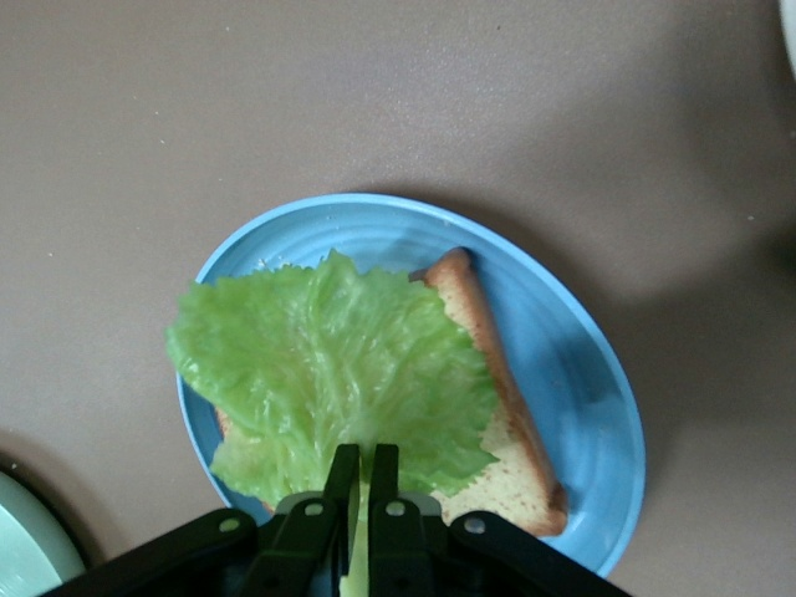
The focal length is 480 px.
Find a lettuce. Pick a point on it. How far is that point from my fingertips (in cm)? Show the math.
Where the fingertips would meet: at (369, 475), depth: about 16.4 cm
Lettuce: at (327, 355), depth: about 16.4 cm
Forward = object depth - fingertip depth = 16.4 - 16.4 = 0.0 cm
Right of the fingertips: about -1.4 cm
Down from the fingertips: about -4.1 cm
Distance = sqrt(forward^2 + right^2 + down^2) = sqrt(0.0^2 + (-1.4)^2 + (-4.1)^2) = 4.3 cm
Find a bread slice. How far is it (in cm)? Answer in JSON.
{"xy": [518, 485], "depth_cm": 18.3}
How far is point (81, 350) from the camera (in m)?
0.29
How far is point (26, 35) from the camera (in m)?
0.23
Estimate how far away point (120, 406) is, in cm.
29.1
